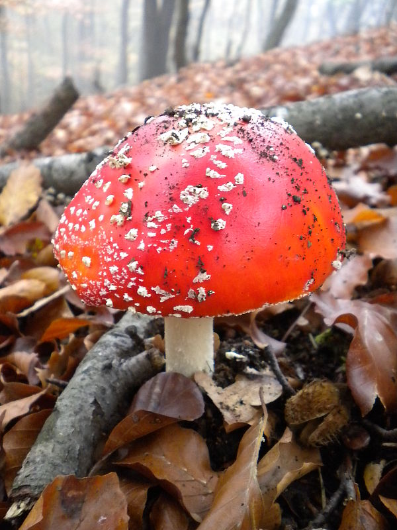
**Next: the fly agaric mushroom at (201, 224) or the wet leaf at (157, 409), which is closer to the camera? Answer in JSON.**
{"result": "fly agaric mushroom"}

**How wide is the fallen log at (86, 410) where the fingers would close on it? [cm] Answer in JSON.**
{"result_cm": 2.2}

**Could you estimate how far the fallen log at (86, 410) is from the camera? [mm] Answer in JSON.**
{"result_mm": 234}

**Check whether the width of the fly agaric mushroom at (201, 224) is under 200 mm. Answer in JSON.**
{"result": true}

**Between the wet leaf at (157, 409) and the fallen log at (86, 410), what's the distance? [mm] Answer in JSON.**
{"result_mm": 25}

